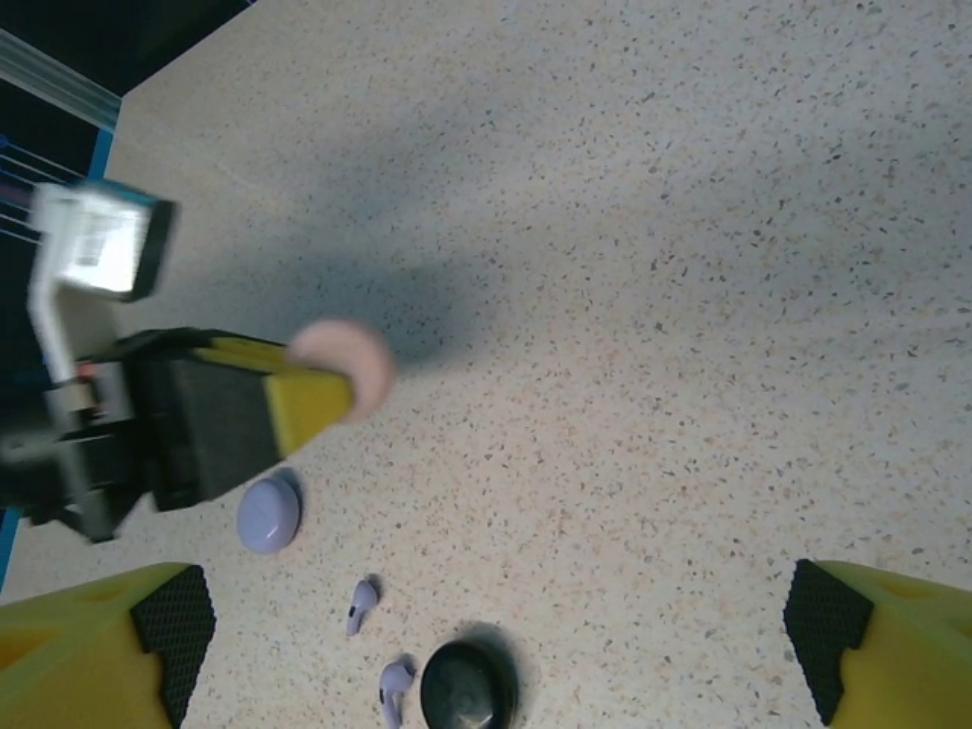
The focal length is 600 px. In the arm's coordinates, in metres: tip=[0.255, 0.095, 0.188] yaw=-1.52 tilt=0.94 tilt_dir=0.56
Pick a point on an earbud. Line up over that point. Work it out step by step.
Earbud: at (366, 596)
Where the gripper would land: (746, 574)
Gap right in the picture ≈ -0.200 m
Gap up in the picture ≈ -0.012 m
Picture right, in the arm's axes = (cos(yaw), sin(yaw)) = (cos(-1.52), sin(-1.52)) = (0.051, -0.999)
Picture up, in the arm's axes = (-sin(yaw), cos(yaw)) = (0.999, 0.051)
Move = gap right · picture right + gap up · picture up = -0.200 · (0.051, -0.999) + (-0.012) · (0.999, 0.051) = (-0.022, 0.199) m
Goal = tip + move = (0.255, 0.095) + (-0.022, 0.199) = (0.233, 0.294) m
Distance to move = √((-0.022)² + 0.199²) = 0.200 m
Already lined up (within 0.02 m)? 0.200 ≥ 0.02, so no
